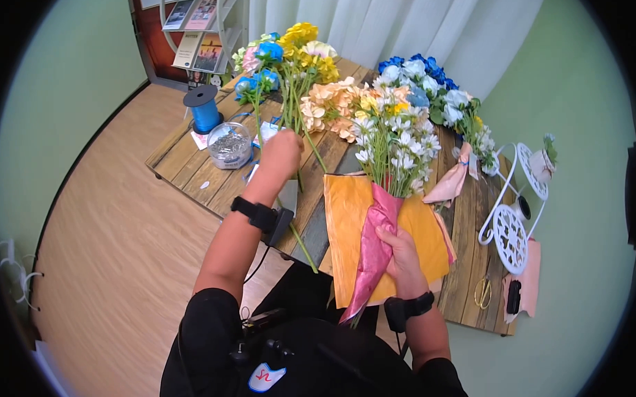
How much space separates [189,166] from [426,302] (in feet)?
1.82

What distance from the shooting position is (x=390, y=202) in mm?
377

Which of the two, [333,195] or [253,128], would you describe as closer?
[333,195]

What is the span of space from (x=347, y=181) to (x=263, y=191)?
8.34 inches

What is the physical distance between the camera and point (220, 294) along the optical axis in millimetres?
230

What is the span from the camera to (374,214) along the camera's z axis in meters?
0.38

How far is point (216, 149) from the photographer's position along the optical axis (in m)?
0.42

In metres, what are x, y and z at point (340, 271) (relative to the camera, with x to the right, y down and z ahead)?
(0.041, 0.135, 0.376)

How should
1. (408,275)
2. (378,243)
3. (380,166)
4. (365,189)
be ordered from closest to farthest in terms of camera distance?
(408,275) < (378,243) < (380,166) < (365,189)

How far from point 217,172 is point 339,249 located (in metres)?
0.30

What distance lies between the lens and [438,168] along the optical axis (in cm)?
56.0

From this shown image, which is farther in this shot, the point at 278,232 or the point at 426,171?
the point at 426,171

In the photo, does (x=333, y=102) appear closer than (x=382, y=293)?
No

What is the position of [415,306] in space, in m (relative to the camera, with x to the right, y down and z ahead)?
(0.169, 0.188, 0.308)

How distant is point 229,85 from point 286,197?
0.44 metres

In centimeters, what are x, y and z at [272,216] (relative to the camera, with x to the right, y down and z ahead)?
(-7.2, 2.9, 33.3)

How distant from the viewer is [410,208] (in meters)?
0.47

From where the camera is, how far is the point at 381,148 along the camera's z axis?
429 millimetres

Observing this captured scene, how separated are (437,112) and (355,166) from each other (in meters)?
0.43

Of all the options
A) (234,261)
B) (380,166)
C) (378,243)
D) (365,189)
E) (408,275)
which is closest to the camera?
(234,261)

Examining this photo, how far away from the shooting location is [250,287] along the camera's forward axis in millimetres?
976

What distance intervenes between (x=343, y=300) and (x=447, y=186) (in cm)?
38.9

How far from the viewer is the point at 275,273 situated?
108.2 centimetres
